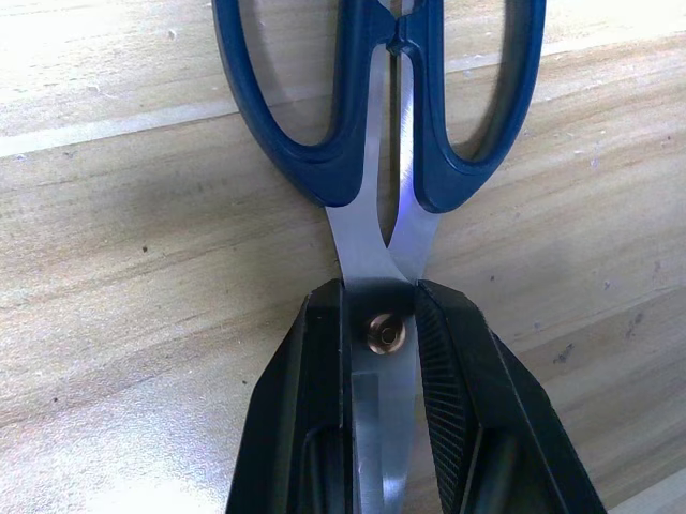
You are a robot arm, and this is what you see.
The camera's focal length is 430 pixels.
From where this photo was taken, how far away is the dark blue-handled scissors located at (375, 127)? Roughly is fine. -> 10 cm.
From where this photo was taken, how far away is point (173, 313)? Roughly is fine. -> 10 cm.
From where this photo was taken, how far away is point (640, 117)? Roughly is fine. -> 13 cm.
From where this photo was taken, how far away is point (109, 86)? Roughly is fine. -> 9 cm.
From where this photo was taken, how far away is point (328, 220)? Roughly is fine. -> 10 cm.
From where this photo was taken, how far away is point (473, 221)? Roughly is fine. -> 11 cm.
